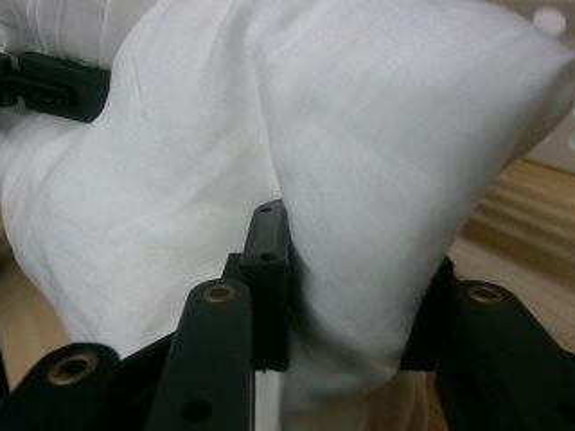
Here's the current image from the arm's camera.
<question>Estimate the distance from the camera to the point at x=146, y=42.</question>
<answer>14.1 cm</answer>
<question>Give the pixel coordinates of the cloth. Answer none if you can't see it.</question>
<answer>x=360, y=223</answer>
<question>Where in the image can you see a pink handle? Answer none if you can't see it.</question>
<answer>none</answer>
